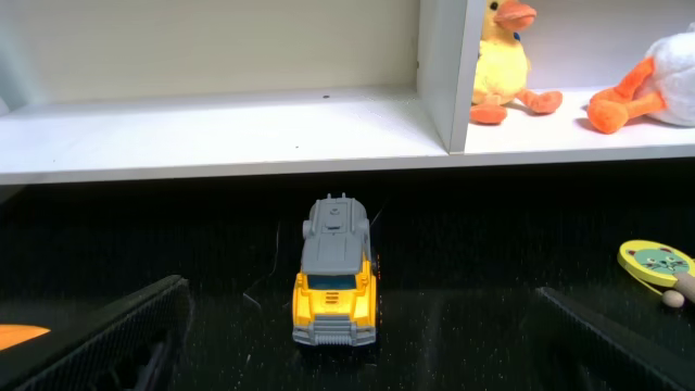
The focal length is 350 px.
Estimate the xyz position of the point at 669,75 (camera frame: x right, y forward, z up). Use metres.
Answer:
(0.269, 0.285, 0.099)

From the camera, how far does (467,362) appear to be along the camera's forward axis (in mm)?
236

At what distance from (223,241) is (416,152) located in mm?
212

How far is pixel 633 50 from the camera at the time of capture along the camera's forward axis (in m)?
0.40

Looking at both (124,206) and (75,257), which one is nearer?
(75,257)

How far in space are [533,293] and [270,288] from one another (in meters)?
0.22

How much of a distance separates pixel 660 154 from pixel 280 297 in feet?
1.09

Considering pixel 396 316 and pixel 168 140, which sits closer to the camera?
pixel 396 316

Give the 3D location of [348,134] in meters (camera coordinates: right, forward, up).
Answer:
(0.008, 0.335, 0.059)

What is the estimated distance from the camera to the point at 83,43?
431mm

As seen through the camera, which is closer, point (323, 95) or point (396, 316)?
point (396, 316)

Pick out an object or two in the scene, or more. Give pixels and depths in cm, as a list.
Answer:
- rattle (657, 266): 27.2 cm
- truck (333, 276): 22.6 cm

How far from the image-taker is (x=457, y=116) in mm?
276

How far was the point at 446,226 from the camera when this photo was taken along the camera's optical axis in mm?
360

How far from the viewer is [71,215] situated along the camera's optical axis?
41.3 cm

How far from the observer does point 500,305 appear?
0.27m

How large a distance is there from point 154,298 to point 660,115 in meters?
0.40

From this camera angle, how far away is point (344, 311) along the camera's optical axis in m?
0.22
